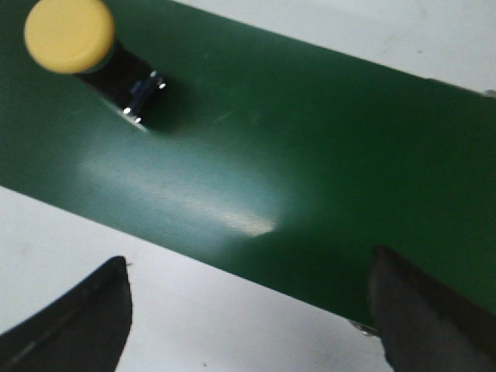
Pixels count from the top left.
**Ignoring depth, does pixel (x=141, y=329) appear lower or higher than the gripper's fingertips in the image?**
lower

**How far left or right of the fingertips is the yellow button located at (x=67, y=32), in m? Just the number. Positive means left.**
0.074

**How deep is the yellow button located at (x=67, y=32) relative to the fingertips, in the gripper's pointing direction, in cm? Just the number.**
6.5

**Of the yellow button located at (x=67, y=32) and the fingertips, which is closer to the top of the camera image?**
the yellow button located at (x=67, y=32)

